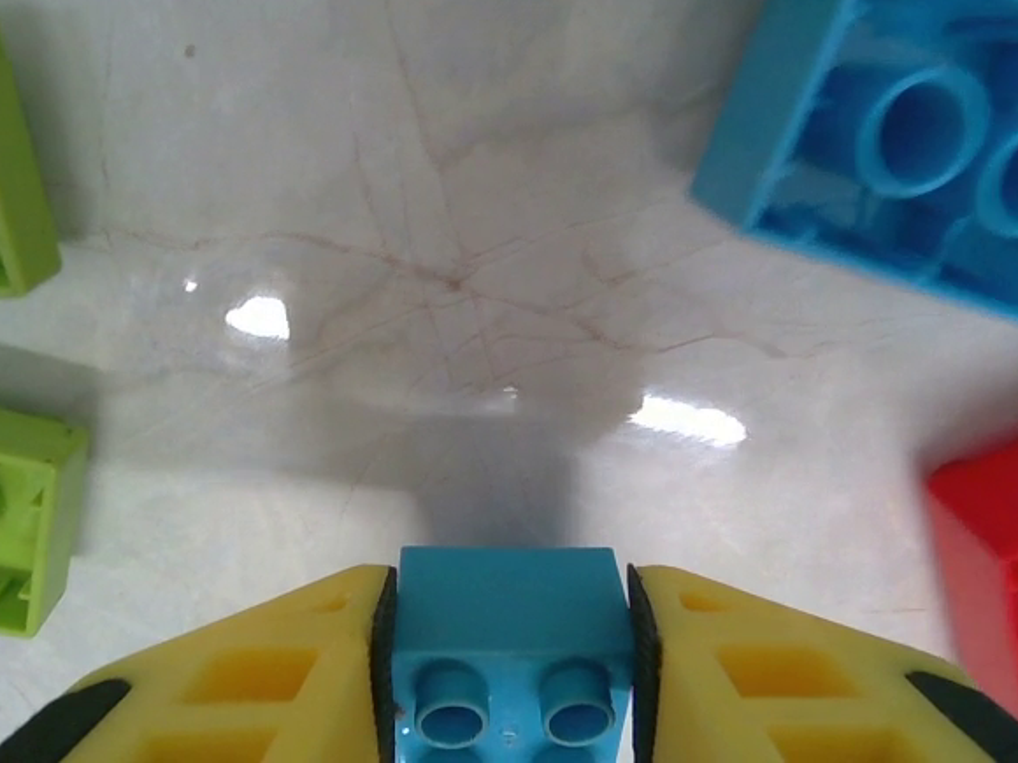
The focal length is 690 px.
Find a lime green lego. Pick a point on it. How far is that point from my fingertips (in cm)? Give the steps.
Where the fingertips would meet: at (513, 605), depth: about 9.3 cm
Lime green lego: at (20, 463), depth: about 9.2 cm
Ahead = object depth - fingertip depth = 9.2 - 9.3 = -0.1 cm
Right of the fingertips: about -6.6 cm
Down from the fingertips: about -1.9 cm
Straight-line distance = sqrt(ahead^2 + right^2 + down^2) = sqrt((-0.1)^2 + (-6.6)^2 + (-1.9)^2) = 6.9 cm
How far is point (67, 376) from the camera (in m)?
0.099
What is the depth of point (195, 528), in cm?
11.1
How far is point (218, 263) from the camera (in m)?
0.094
